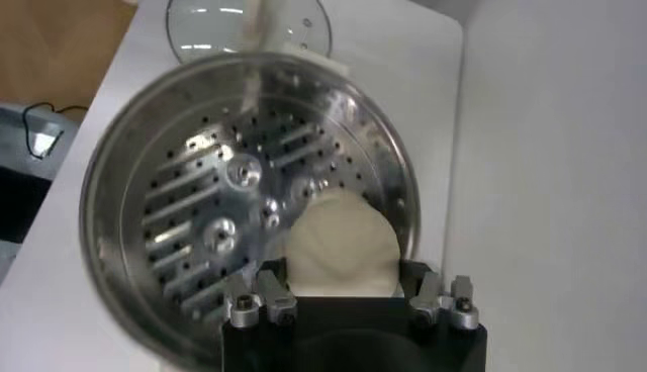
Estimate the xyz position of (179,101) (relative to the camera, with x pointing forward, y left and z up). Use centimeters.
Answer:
(33.8, 15.2, 8.8)

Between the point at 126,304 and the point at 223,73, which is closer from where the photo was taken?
the point at 126,304

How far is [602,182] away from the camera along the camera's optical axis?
33.3 cm

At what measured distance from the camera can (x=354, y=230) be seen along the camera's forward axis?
22.5 cm

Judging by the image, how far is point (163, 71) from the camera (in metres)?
0.53

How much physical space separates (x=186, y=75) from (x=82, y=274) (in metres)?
0.32

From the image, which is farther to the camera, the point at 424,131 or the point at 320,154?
the point at 424,131

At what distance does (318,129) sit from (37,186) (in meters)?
0.87

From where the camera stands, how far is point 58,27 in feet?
4.05

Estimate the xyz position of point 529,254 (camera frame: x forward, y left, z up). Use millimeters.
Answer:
(394, -242, -80)

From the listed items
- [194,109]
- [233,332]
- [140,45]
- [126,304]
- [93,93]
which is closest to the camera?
[233,332]

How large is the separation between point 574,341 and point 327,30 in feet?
1.88

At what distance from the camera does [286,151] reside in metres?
0.38

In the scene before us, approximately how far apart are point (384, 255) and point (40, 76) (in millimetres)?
1493

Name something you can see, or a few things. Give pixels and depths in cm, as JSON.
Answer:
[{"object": "perforated floor", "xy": [192, 203], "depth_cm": 34.6}]

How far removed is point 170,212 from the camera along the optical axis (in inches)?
13.30

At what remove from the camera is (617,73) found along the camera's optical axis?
1.146 feet

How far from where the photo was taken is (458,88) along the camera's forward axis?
2.171ft
